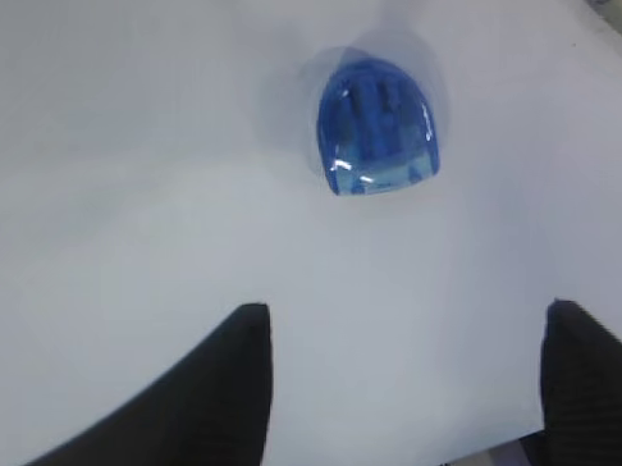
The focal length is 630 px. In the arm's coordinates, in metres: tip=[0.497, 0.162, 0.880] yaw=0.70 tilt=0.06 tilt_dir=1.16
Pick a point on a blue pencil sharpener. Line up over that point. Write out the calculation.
Blue pencil sharpener: at (376, 126)
Where the gripper would land: (391, 197)
Offset right in the image ≈ -0.005 m
Offset up in the image ≈ 0.024 m
Image right, in the arm's axes = (cos(yaw), sin(yaw)) = (cos(0.70), sin(0.70)) = (0.765, 0.644)
Image up, in the arm's axes = (-sin(yaw), cos(yaw)) = (-0.644, 0.765)
Move = offset right · image right + offset up · image up = -0.005 · (0.765, 0.644) + 0.024 · (-0.644, 0.765) = (-0.019, 0.015) m
New position = tip + move = (0.497, 0.162) + (-0.019, 0.015) = (0.478, 0.177) m
Distance to move = √((-0.019)² + 0.015²) = 0.024 m
Lined up before moving (within 0.02 m)? 0.024 ≥ 0.02, so no
